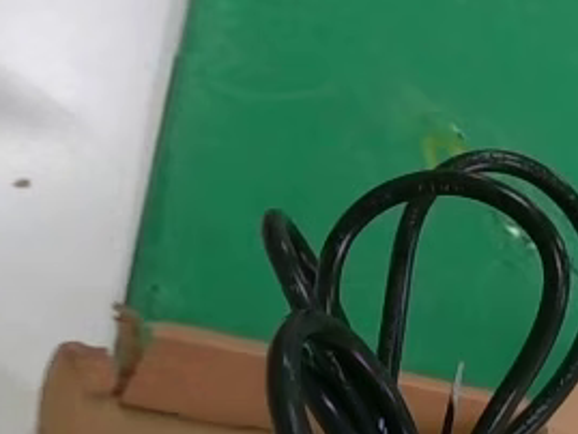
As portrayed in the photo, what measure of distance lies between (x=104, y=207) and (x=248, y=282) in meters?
0.077

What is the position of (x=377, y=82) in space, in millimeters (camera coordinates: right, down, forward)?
(58, -86, 550)

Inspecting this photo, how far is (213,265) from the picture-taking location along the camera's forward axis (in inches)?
16.02

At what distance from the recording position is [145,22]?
50.6cm

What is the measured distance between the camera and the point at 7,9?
47.1 cm

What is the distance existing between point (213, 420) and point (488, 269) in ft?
0.675

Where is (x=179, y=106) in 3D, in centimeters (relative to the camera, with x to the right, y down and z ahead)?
(-5.8, -5.9, 46.6)

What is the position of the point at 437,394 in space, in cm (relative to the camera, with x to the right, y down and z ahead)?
(6.3, 7.5, 34.7)

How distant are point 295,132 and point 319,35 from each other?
0.097 m

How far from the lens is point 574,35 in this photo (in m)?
0.701

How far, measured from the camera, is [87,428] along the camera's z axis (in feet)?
1.061

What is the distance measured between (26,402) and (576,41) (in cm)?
54.4

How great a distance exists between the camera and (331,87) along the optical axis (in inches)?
20.80

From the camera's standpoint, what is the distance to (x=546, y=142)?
1.926 feet

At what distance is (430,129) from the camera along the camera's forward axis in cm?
54.3

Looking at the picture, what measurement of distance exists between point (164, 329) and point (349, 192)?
19.1 cm

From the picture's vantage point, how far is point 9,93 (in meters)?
0.435
